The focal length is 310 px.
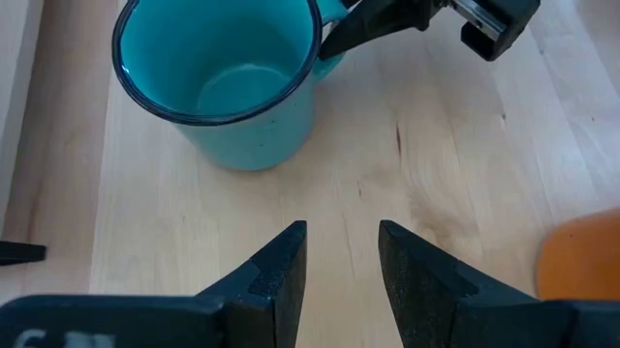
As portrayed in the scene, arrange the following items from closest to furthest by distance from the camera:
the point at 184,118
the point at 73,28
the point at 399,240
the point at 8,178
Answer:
the point at 399,240 < the point at 184,118 < the point at 8,178 < the point at 73,28

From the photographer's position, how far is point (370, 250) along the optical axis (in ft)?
0.730

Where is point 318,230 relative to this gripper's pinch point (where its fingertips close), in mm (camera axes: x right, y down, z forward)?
(-6, 20, 118)

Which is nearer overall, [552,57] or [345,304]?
[345,304]

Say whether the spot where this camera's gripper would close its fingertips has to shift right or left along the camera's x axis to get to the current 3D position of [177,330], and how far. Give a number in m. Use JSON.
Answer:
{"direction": "left", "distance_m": 0.026}

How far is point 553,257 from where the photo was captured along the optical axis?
0.197 meters

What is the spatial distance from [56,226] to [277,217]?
167mm

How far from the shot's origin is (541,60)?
0.269 m

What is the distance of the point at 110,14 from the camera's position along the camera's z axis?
11.67 inches

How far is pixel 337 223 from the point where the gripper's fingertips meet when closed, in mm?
121

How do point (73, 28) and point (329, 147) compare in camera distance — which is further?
point (73, 28)

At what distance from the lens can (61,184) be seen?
0.244m

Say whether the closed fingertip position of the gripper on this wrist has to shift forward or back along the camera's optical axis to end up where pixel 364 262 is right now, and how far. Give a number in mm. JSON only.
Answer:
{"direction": "forward", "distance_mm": 111}

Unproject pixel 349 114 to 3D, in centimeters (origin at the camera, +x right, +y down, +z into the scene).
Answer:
(3.0, -5.1, 25.6)

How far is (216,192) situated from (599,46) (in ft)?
1.145

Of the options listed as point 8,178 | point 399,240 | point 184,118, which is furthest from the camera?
point 8,178

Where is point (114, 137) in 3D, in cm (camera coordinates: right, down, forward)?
(-16.3, -3.3, 25.6)

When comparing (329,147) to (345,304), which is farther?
(329,147)

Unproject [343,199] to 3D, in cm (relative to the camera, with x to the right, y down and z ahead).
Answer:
(2.3, 1.7, 23.5)

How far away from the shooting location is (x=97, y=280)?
0.723 feet

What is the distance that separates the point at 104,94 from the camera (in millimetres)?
269

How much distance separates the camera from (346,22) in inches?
8.05

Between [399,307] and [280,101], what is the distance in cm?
11.0

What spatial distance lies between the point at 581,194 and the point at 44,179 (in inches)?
16.31

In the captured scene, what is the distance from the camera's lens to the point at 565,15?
283 millimetres

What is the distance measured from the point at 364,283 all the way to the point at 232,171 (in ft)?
0.422

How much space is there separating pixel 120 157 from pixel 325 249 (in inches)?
7.07
